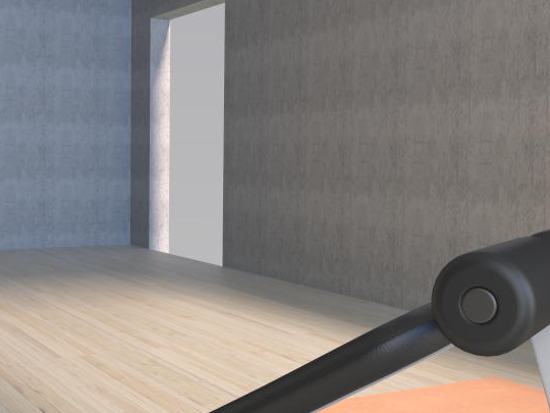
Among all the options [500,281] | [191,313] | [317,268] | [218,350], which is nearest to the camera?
[500,281]

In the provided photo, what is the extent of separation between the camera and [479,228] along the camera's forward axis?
4477 mm

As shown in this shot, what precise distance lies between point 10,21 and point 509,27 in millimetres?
4958

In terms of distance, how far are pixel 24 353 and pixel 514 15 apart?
2.68m

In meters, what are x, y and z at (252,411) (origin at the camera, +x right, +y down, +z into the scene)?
(-0.02, 0.19, 0.85)

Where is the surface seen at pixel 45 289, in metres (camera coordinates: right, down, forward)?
(-1.42, 0.51, 5.55)

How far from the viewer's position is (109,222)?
329 inches

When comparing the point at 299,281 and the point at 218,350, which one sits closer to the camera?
the point at 218,350

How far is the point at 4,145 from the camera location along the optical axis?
7828mm

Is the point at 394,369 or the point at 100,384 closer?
the point at 394,369

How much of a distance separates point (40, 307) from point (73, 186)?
3428 mm

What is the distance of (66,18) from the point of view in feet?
26.4

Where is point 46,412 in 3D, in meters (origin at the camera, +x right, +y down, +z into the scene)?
(-0.73, 0.66, 2.88)

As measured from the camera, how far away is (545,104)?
410cm

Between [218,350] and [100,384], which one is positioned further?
[218,350]

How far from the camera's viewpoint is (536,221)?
416cm

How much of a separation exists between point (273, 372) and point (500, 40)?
1987 millimetres

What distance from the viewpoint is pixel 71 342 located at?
13.0 feet

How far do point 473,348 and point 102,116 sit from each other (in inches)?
308

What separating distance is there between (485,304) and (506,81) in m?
3.78

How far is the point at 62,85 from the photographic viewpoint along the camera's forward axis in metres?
8.06

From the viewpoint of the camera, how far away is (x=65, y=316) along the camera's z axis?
4.61 m

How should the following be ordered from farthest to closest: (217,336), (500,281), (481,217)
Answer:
(481,217) → (217,336) → (500,281)
